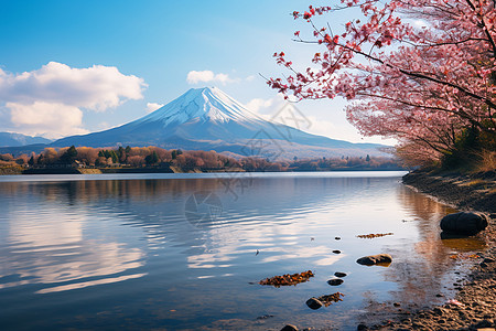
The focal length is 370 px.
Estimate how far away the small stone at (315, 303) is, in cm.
714.8
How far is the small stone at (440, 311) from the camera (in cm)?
645.7
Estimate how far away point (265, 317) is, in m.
6.723
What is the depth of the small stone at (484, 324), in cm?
569.1
